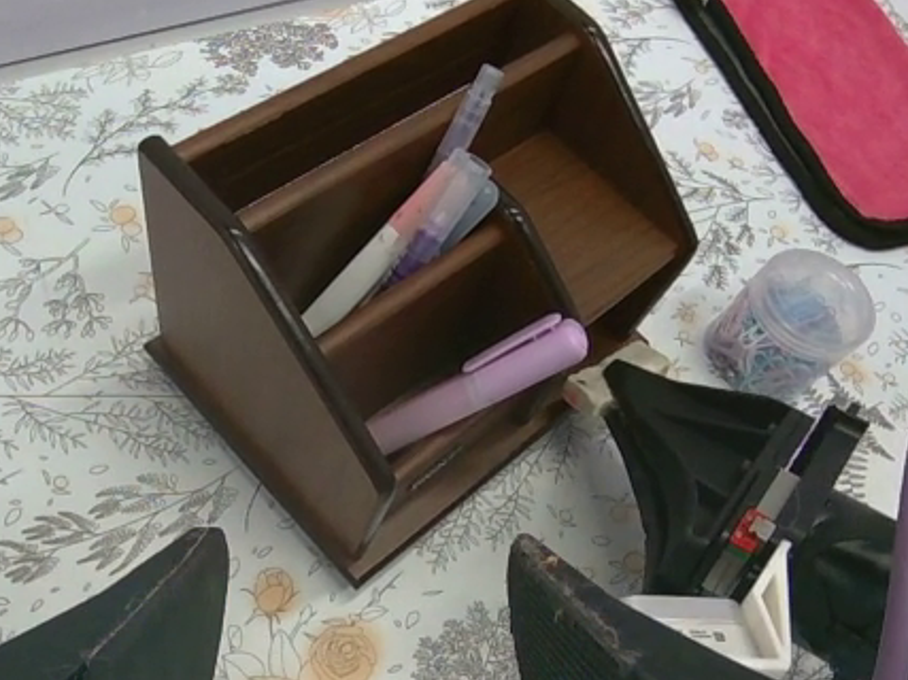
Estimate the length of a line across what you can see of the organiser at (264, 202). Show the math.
True size ≈ 21.9 cm
Edges: (198, 406), (615, 63)
Size in pixels = √((615 − 198)² + (406 − 63)²) = 540 px
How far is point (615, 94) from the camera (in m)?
0.334
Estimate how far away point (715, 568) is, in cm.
27.9
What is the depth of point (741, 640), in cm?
26.7
